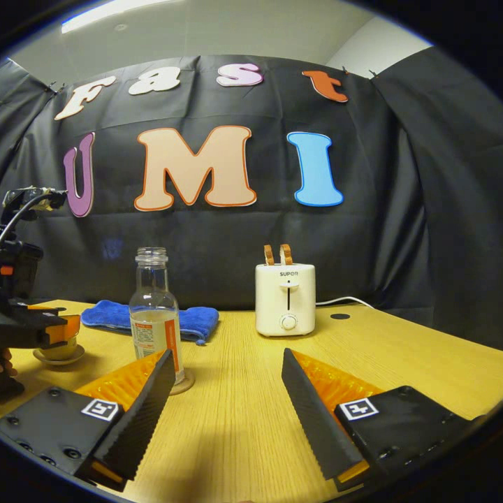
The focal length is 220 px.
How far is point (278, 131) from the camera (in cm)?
67.2
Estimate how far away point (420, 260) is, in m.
0.581
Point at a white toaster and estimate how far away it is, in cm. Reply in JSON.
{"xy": [283, 281], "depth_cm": 45.5}
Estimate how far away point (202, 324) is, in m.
0.489
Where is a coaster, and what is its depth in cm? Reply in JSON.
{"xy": [79, 348], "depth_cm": 29.9}
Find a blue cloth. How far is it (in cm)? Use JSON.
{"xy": [107, 315], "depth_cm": 47.6}
